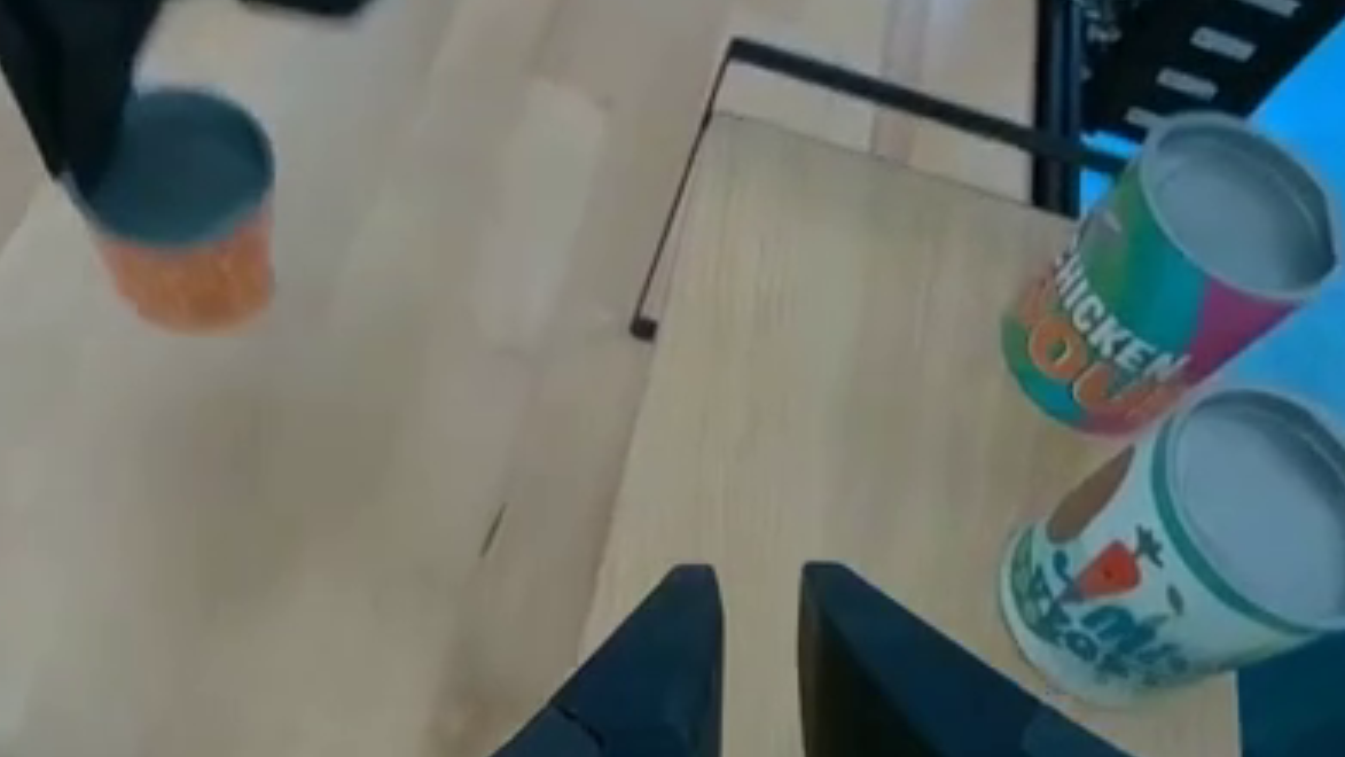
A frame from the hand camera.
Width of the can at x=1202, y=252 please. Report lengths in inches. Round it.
2in
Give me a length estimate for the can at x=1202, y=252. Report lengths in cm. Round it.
10cm
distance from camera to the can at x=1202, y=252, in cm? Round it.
31cm
